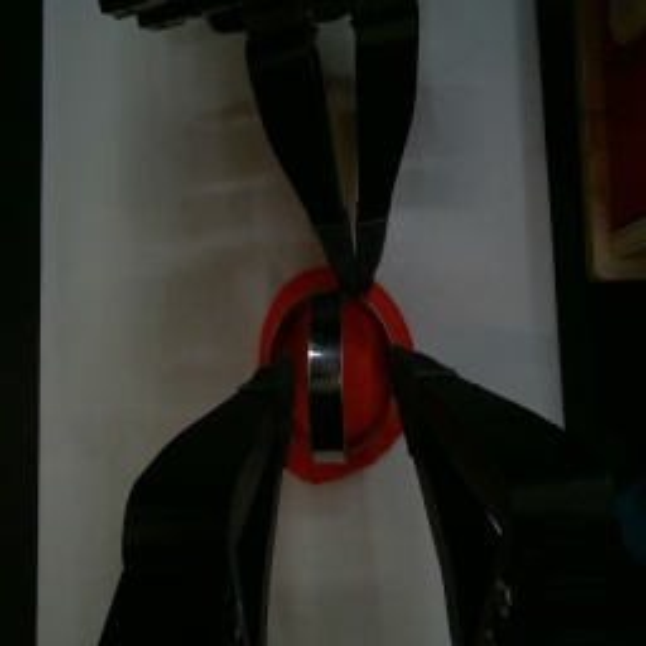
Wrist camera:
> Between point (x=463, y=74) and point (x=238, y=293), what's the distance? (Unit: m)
0.155 m
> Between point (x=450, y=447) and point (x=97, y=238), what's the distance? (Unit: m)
0.214 m
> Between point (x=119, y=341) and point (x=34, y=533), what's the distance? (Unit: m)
0.091 m
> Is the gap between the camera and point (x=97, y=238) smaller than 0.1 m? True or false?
false
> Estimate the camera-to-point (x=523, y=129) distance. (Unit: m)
0.211 m
